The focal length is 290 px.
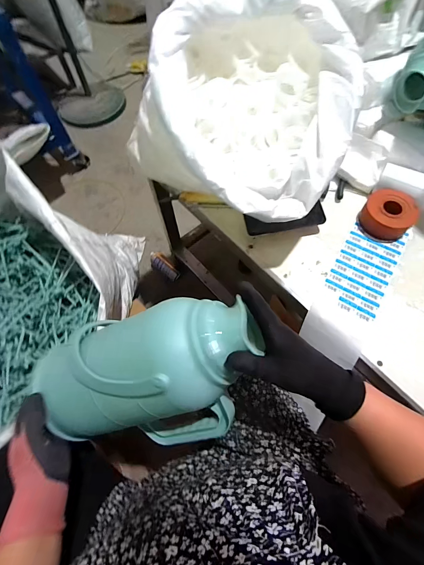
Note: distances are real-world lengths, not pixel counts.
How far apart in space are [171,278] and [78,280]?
1.383 feet

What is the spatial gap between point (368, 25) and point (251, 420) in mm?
882

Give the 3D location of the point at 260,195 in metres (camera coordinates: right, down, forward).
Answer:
(0.080, -0.144, 0.490)

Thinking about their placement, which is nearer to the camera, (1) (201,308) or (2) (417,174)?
(1) (201,308)

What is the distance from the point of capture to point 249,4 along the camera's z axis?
0.50 meters

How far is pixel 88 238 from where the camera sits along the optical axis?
0.86m

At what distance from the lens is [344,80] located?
467 millimetres

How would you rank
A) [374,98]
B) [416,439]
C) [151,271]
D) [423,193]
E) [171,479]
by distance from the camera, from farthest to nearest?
1. [151,271]
2. [374,98]
3. [423,193]
4. [171,479]
5. [416,439]

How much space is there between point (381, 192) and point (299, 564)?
618mm

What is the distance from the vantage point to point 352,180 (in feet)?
2.18

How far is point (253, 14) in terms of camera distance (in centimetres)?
50.6

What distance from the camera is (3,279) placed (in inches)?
33.42

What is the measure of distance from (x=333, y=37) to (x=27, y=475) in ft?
2.48

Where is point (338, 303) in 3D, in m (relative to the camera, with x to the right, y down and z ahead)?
(0.235, 0.039, 0.550)

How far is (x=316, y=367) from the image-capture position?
33.3cm

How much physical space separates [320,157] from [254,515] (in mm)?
481

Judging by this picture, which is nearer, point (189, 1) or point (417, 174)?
point (189, 1)

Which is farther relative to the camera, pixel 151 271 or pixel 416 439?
pixel 151 271

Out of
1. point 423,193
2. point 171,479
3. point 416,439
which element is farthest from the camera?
point 423,193

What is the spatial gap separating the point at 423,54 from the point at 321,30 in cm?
29.0

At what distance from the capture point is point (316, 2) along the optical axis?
0.47 metres

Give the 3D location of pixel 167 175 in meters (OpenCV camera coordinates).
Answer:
(-0.094, -0.226, 0.622)

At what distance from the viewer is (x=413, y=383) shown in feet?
1.63
